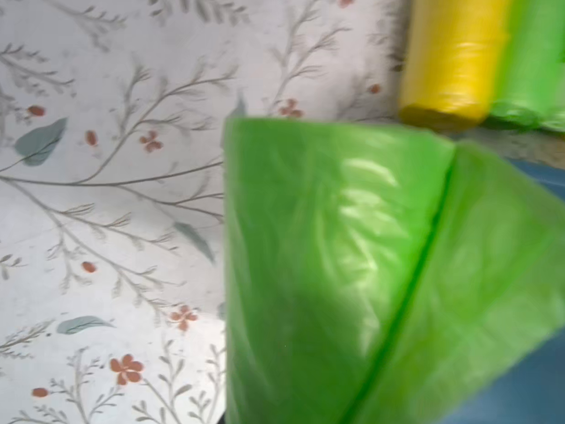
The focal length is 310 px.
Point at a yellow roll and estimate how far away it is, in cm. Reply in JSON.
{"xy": [457, 38], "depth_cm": 16.0}
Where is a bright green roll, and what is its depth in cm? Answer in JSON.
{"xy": [542, 9], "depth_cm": 17.0}
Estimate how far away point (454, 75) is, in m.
0.162
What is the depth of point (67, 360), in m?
0.187
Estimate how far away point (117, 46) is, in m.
0.179
